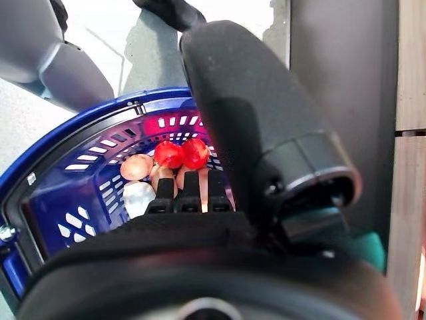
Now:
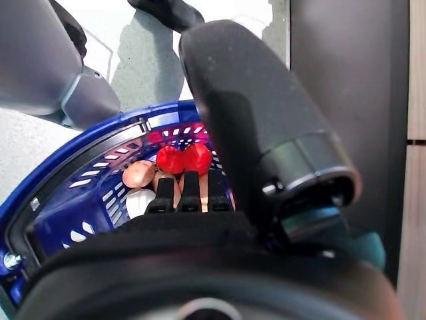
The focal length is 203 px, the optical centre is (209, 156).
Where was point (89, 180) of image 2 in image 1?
[86, 166]
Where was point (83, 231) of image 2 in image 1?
[78, 215]
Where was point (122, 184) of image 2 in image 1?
[120, 176]
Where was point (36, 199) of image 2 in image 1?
[32, 174]
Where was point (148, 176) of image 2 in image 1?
[146, 169]
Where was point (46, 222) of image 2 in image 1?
[41, 200]
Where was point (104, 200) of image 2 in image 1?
[100, 189]
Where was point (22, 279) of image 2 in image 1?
[15, 252]
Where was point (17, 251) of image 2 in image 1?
[12, 223]
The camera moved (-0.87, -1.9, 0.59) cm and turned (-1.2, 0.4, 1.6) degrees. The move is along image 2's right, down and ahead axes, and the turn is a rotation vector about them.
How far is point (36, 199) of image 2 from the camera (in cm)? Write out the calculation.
In image 1: (32, 174)
Lens distortion: small
With the camera's turn undone = (32, 174) rotated by (1.2, -0.4, -1.6) degrees = (30, 175)
Disparity in y = 175 - 199 = -24 px
Pixels from centre = 175 - 156 = 19 px
Depth = (focal length * move down - pixels from centre * move ahead) / disparity = (203 * (-1.9) - 19 * 0.59) / (-24) = (-385.7 - 11.21) / (-24) = -396.91 / (-24) = 16.5 cm
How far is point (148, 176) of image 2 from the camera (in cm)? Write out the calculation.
In image 1: (146, 169)
Lens distortion: small
With the camera's turn undone = (146, 169) rotated by (1.2, -0.4, -1.6) degrees = (145, 167)
Disparity in y = 167 - 176 = -9 px, too small to triangulate
Depth ~ 36.3 cm
